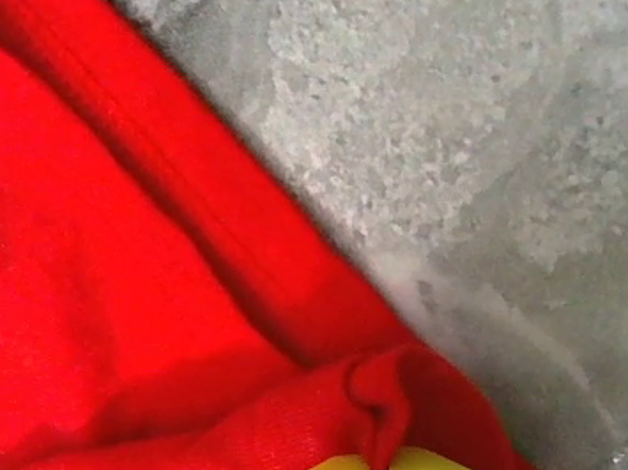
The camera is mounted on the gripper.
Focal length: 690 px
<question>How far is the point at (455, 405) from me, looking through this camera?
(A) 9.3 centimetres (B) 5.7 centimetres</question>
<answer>A</answer>
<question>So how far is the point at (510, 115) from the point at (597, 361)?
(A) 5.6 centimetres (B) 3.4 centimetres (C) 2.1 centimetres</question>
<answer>B</answer>
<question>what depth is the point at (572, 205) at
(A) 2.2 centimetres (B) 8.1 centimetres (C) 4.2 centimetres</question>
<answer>B</answer>
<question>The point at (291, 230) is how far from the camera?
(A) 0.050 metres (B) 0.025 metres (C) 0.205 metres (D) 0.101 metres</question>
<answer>D</answer>
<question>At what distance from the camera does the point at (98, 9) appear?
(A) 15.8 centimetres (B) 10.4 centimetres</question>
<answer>B</answer>
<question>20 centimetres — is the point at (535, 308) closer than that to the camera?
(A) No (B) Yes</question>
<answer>B</answer>
